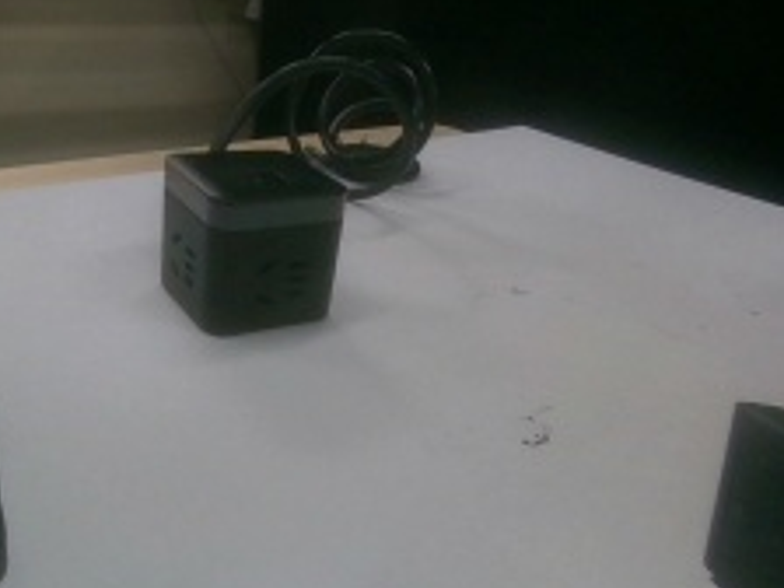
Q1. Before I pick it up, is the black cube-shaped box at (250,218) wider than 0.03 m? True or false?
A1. true

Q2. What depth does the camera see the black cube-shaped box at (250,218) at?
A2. 28.1 cm

